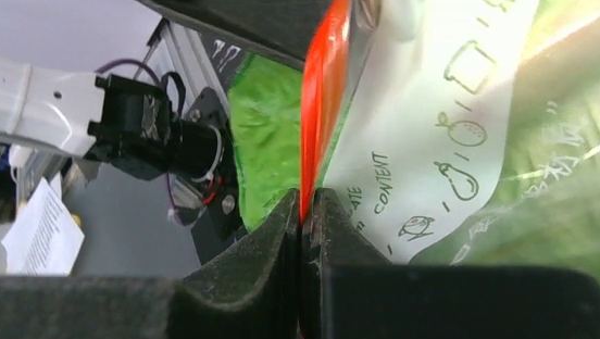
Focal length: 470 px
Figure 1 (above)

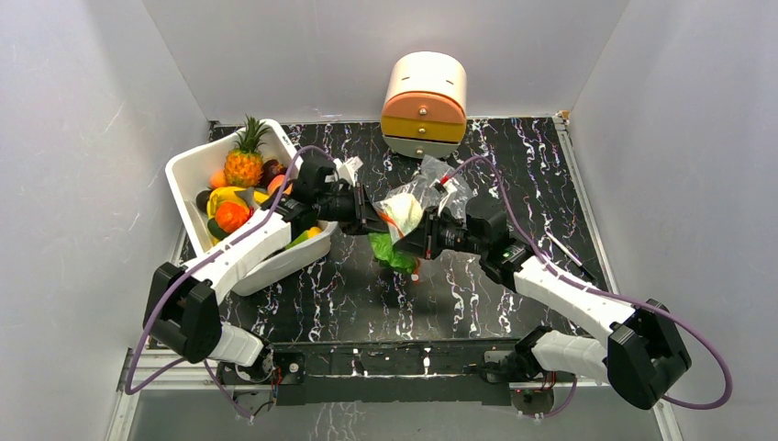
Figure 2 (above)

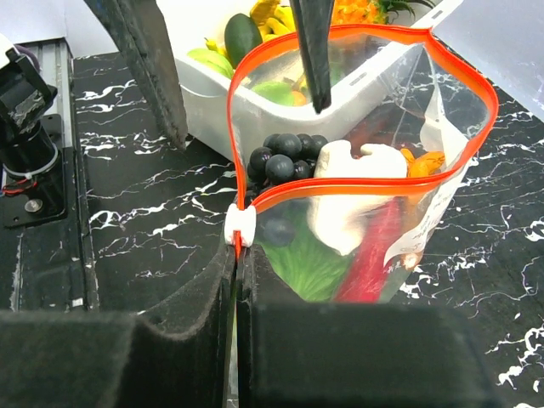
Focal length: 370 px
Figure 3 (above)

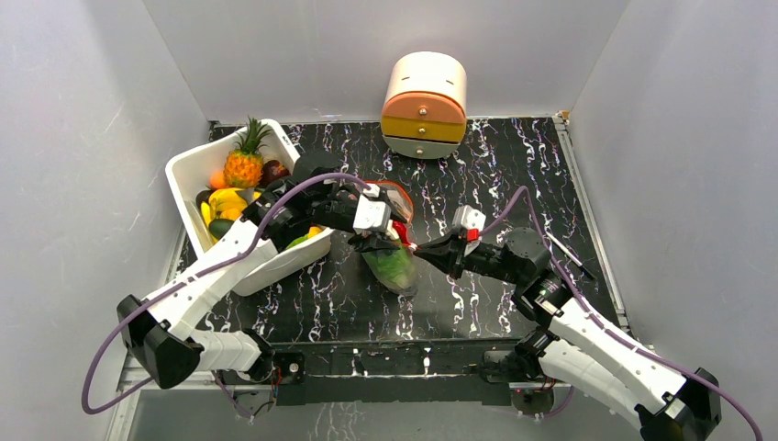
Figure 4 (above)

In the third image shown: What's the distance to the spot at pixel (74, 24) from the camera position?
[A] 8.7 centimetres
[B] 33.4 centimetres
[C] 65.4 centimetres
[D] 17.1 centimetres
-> C
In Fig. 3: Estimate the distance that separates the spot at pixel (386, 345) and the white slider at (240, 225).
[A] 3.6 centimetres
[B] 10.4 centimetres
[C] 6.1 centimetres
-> B
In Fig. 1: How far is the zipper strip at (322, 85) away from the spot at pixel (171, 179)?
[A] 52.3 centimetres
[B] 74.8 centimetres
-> A
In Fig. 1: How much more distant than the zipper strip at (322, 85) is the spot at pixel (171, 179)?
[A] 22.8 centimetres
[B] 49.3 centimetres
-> B
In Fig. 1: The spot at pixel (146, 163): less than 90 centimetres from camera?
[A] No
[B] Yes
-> B
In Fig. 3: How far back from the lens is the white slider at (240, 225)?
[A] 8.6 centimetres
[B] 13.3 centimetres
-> B
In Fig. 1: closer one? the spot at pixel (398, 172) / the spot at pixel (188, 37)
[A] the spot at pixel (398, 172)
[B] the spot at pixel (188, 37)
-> A
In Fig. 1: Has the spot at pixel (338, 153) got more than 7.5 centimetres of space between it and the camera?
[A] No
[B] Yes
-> B
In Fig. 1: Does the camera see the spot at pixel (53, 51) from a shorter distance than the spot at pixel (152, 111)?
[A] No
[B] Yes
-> A
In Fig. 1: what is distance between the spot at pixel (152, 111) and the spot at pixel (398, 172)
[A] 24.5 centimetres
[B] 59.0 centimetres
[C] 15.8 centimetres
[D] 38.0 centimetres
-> D
